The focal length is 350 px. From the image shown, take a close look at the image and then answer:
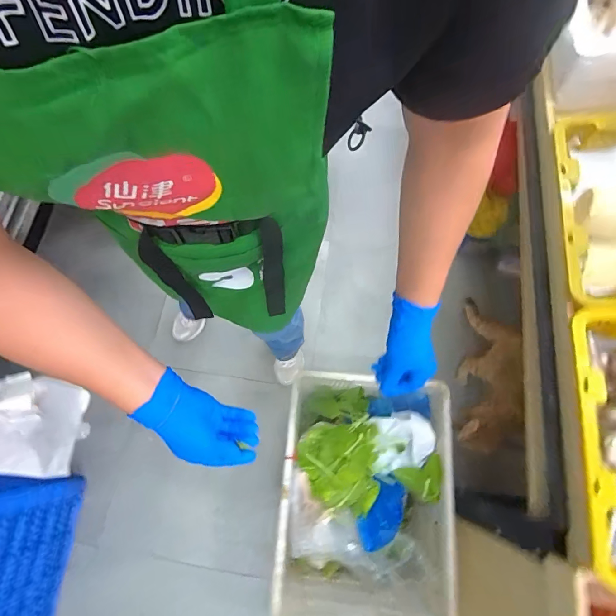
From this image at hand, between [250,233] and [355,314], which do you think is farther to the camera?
[355,314]

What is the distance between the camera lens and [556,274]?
0.637 m

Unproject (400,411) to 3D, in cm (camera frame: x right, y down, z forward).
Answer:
(26.7, 30.5, 100.1)

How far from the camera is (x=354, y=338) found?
1.235m

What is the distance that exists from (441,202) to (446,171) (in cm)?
2.7

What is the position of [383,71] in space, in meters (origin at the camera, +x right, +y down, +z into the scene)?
(0.039, -0.124, 0.196)

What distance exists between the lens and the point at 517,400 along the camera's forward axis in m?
1.034

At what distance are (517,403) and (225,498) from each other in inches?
37.53

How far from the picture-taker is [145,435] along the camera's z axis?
3.688 ft

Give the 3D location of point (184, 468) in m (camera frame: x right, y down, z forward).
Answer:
(-0.429, 0.559, 1.150)

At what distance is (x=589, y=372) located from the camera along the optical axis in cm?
54.9

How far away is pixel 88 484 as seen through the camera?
1.019 metres

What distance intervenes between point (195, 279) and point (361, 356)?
82.7 cm

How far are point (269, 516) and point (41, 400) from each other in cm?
73.8

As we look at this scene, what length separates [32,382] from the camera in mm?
683

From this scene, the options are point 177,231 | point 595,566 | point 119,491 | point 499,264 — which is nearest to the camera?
point 177,231

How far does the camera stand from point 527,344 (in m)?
0.726

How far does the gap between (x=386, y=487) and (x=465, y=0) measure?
95.8 cm

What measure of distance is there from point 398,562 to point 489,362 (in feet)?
2.109

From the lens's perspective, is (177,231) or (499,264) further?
(499,264)

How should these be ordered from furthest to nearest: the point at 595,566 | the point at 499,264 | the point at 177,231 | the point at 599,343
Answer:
the point at 499,264 > the point at 599,343 > the point at 595,566 > the point at 177,231

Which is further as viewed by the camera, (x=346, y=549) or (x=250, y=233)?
(x=346, y=549)

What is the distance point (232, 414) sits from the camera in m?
0.434
